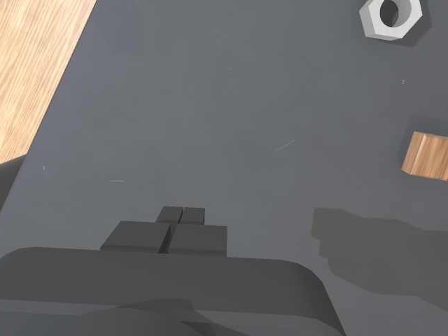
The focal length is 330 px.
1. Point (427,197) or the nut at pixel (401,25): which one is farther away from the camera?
Point (427,197)
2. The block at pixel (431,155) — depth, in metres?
Roughly 0.248 metres
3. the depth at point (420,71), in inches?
Roughly 9.7 inches
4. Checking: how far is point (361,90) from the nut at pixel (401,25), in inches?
Roughly 1.9 inches
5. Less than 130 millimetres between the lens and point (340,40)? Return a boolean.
False
